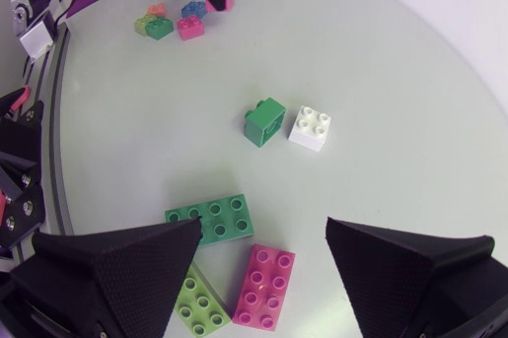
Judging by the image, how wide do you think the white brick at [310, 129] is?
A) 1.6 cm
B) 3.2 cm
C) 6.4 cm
B

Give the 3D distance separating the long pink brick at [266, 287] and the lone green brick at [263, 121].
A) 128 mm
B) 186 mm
A

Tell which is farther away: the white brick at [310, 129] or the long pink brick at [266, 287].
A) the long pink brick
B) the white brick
B

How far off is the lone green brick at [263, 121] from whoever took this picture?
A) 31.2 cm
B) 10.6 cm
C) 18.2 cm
C

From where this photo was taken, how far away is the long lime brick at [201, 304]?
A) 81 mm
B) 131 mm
B

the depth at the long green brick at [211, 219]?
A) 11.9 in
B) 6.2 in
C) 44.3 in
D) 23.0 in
B

